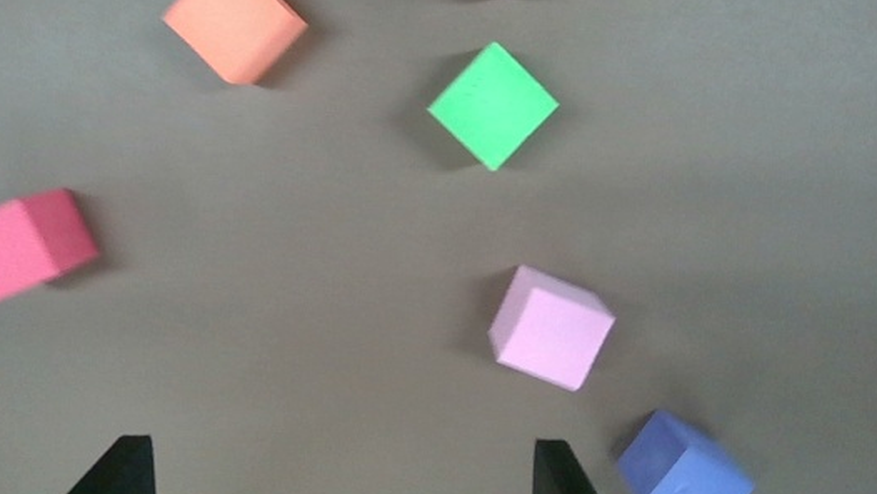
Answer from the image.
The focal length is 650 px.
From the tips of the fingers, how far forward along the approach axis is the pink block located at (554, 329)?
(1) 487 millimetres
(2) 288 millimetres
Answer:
2
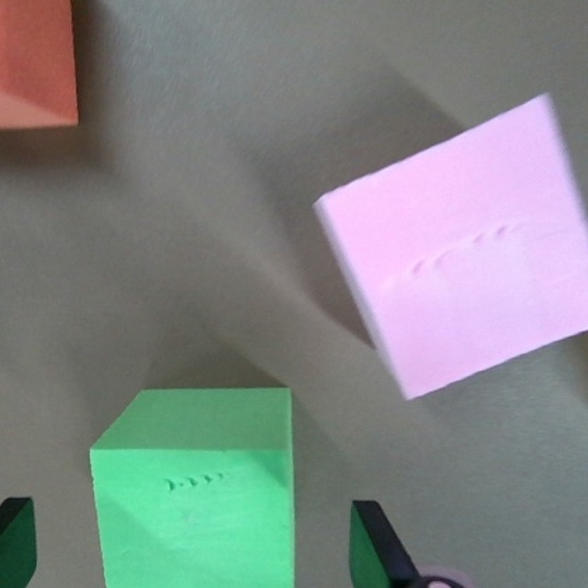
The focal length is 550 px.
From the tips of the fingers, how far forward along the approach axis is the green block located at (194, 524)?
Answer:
6 millimetres.
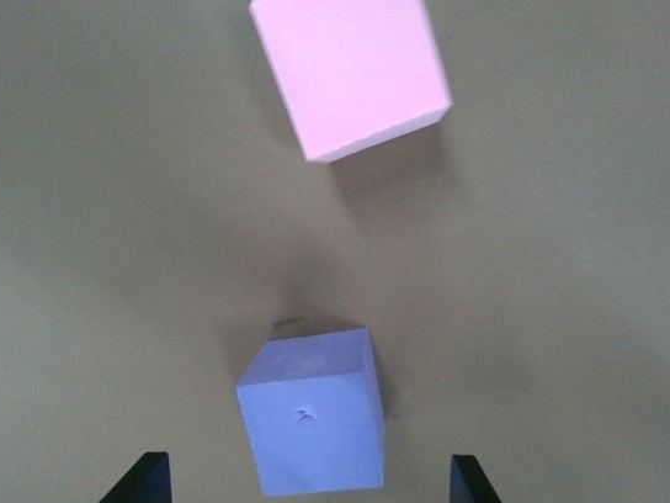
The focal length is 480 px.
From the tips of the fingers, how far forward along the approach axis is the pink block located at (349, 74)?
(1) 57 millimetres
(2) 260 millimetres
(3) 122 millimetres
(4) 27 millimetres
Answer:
4
